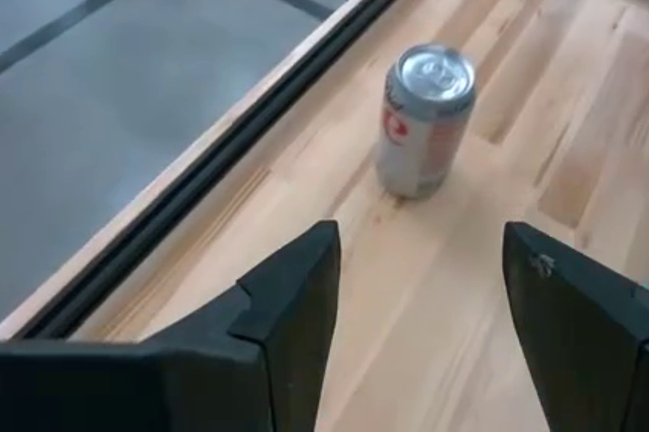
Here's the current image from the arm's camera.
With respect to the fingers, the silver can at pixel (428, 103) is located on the right.
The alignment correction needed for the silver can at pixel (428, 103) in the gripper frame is 0.02 m to the right and 0.02 m down.
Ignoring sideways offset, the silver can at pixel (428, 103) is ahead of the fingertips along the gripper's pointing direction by 0.23 m.
